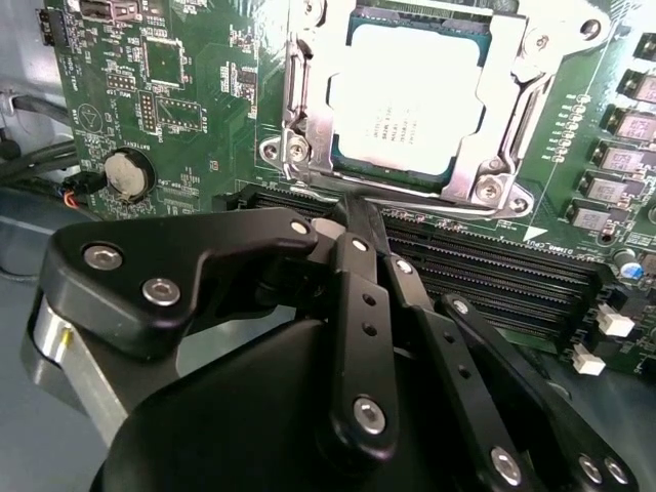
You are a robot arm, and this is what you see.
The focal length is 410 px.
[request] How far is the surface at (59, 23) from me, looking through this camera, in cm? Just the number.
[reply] 15.7
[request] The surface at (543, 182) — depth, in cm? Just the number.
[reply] 13.9
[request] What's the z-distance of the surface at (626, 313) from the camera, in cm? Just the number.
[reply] 13.6
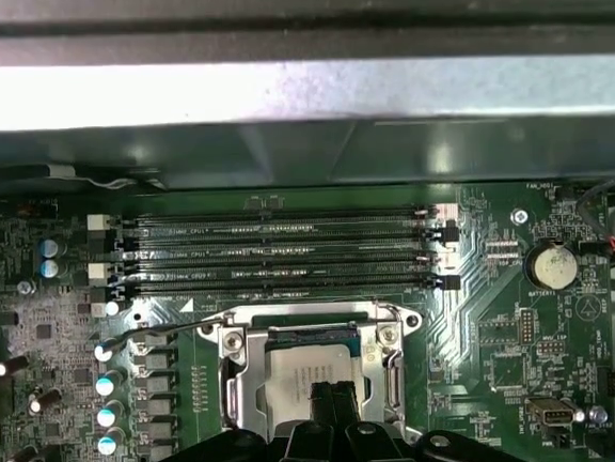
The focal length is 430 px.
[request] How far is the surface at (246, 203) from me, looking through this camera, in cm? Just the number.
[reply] 19.5
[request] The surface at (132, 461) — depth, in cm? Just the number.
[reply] 19.4
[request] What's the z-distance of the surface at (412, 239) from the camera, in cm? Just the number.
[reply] 19.4
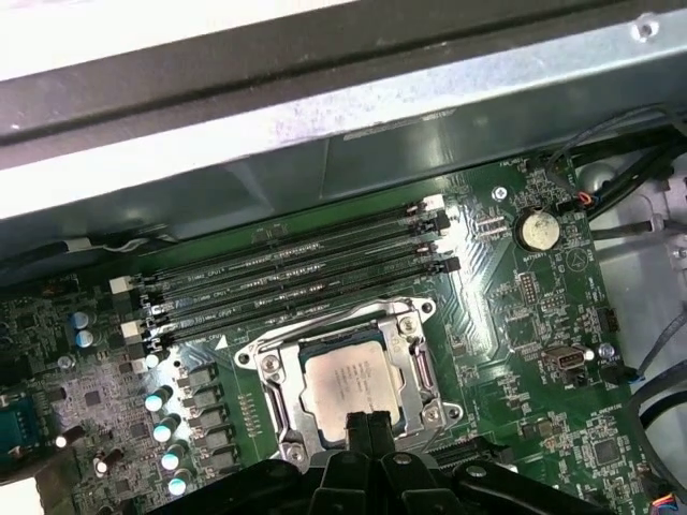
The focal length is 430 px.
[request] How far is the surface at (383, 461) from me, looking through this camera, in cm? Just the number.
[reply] 11.3
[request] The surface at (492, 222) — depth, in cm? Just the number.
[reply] 22.1
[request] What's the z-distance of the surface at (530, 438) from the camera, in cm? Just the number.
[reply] 22.1
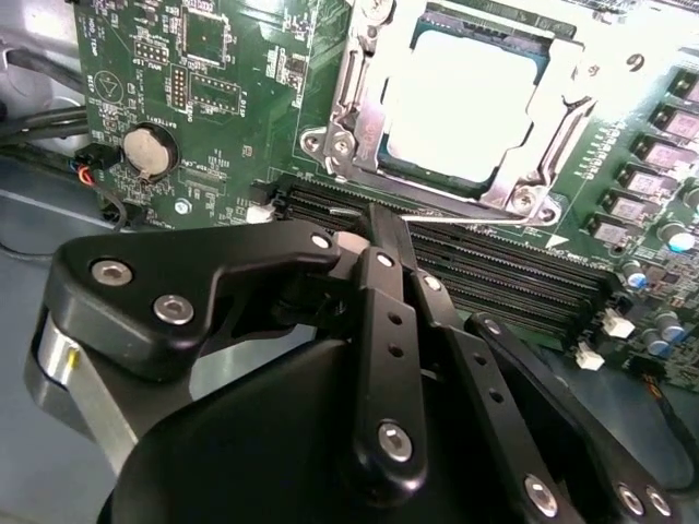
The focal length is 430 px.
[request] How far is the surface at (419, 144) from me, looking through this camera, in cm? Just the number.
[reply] 15.3
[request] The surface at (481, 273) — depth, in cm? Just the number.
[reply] 18.4
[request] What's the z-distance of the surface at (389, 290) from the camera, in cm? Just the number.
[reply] 10.8
